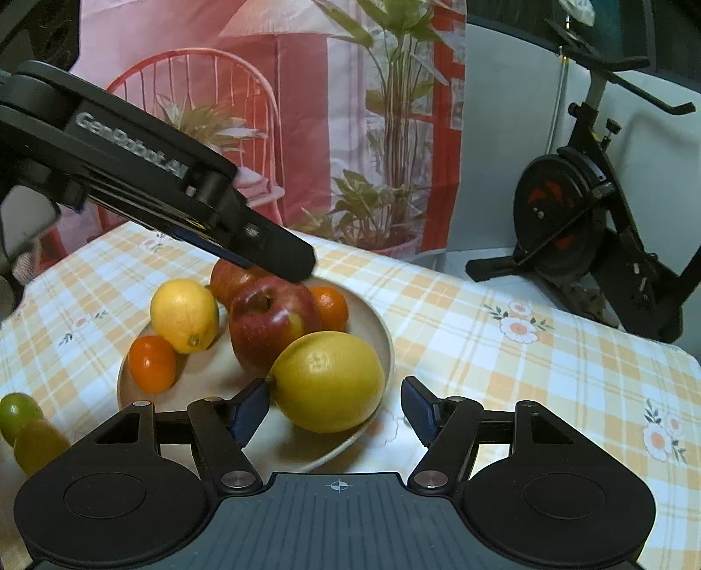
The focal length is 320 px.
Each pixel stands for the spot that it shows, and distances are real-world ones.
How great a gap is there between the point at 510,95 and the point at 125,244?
1.387 metres

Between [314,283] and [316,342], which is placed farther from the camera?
[314,283]

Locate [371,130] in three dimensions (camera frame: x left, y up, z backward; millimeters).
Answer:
(-85, 412, -682)

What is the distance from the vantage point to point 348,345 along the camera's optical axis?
0.141 metres

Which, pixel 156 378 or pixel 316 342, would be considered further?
pixel 156 378

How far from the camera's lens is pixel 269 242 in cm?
12.0

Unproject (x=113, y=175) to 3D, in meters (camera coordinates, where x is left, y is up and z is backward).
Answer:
(0.053, 0.031, -0.060)

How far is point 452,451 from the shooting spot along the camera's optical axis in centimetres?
6.8

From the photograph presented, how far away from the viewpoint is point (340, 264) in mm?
355

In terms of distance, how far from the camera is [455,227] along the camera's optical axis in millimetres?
1314

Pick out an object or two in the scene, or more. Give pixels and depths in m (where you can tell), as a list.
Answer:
- big lemon (329,382): 0.131 m
- table (548,364): 0.224 m
- red apple (274,327): 0.187 m
- yellow fruit (37,445)
- plate (386,347): 0.215 m

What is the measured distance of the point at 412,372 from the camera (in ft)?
0.755

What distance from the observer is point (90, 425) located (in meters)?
0.184

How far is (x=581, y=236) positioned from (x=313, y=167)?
0.874m

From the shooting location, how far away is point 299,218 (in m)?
0.755

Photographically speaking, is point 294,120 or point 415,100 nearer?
point 294,120

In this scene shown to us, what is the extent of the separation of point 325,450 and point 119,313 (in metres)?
0.263

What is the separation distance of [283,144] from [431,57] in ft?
1.420
